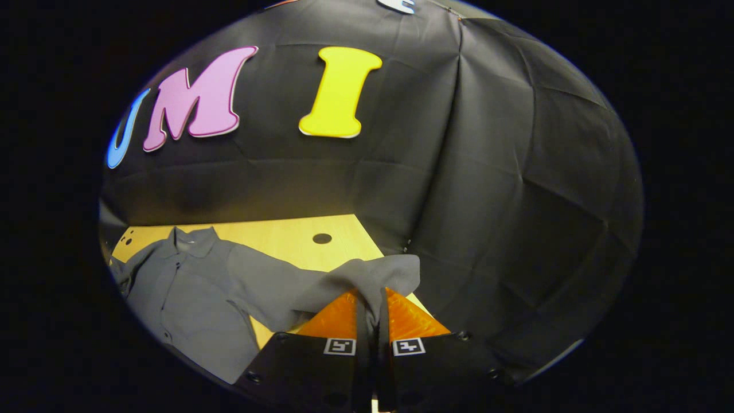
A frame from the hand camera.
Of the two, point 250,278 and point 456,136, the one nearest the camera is point 250,278.
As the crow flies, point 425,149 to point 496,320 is 28.9 in.
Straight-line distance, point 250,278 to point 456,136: 27.2 in.
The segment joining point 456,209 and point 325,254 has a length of 16.3 in.
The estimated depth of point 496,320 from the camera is 16.1 in.
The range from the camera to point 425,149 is 22.3 in.
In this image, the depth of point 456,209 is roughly 21.0 in.
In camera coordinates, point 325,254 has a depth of 16.0 in.
